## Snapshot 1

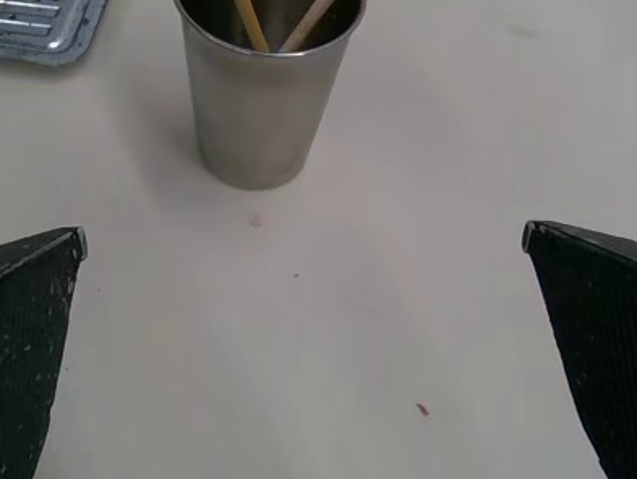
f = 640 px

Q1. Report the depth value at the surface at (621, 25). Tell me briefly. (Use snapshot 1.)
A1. Approximately 14 inches.

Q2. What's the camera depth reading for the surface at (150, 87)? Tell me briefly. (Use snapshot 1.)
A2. About 11 inches from the camera.

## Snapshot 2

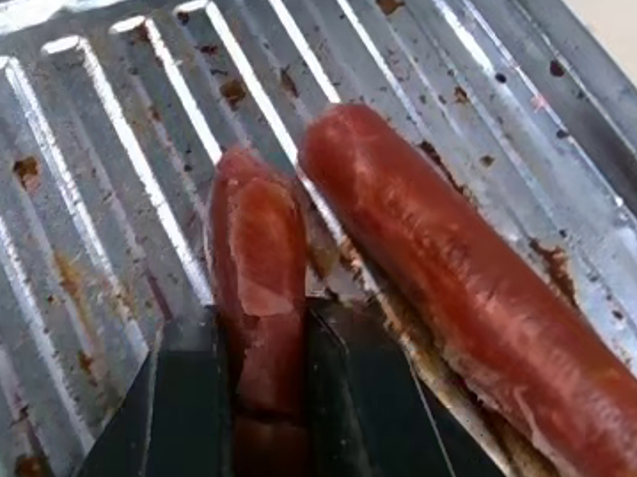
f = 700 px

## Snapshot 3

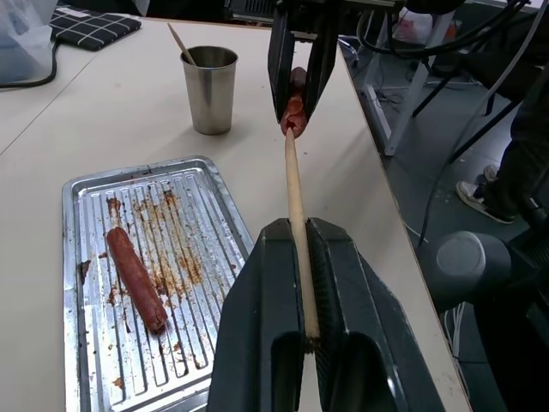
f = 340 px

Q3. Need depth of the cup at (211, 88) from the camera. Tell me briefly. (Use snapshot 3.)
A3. It's roughly 15 inches from the lens.

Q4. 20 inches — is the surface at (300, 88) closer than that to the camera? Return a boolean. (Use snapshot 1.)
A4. true

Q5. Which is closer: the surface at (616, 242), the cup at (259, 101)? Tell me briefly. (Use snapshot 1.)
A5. It's the surface at (616, 242).

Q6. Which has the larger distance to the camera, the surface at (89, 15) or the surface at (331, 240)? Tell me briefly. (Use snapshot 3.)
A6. The surface at (89, 15) is further.

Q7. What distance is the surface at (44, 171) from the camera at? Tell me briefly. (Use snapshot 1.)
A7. Somewhere near 10 inches.

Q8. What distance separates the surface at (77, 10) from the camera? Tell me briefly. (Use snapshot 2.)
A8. Around 5 inches.

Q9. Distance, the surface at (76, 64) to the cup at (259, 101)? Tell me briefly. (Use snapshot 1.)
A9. Best guess: 5 inches.

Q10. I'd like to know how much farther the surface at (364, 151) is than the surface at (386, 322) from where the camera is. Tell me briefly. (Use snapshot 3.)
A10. It's 14 inches farther away.

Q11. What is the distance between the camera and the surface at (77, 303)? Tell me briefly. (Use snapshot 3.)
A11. Looks like 9 inches.

